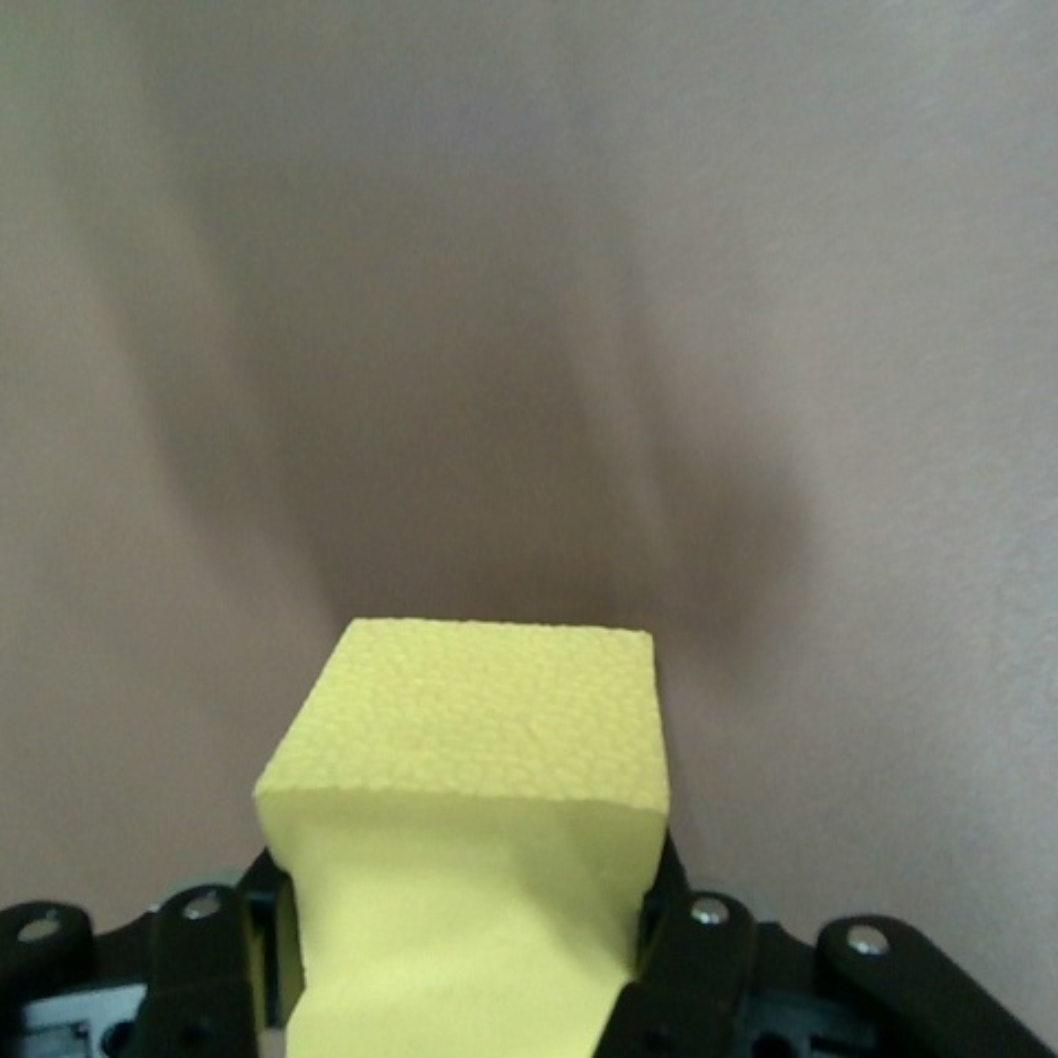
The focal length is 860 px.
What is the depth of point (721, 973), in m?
0.10
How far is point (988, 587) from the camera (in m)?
0.16
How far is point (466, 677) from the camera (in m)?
0.14
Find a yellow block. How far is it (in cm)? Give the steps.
Location: (463, 787)
Edge pixels: (267, 838), (662, 838)
Apparent span = 662 - 267 = 395 px
Real span ≈ 5.6 cm
Distance = focal length * real span / apparent span = 860 * 5.6 / 395 = 12.2 cm
